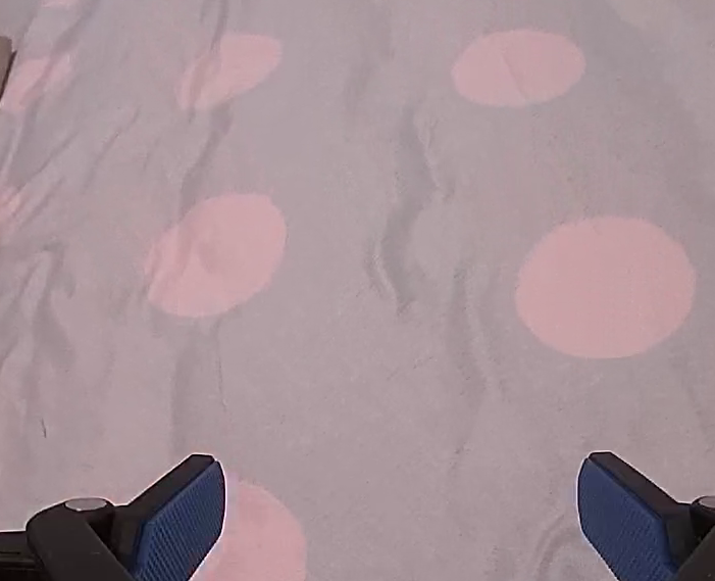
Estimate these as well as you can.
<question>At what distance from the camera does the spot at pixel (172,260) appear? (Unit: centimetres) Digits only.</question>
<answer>35.4</answer>
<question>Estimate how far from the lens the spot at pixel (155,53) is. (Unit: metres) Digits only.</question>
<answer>0.487</answer>
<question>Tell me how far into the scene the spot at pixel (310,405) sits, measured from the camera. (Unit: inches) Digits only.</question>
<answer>11.3</answer>
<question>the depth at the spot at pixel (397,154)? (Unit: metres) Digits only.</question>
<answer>0.365</answer>
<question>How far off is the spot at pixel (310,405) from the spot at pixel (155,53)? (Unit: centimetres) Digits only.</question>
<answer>30.8</answer>
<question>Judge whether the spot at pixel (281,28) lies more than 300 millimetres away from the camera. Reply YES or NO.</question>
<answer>YES</answer>
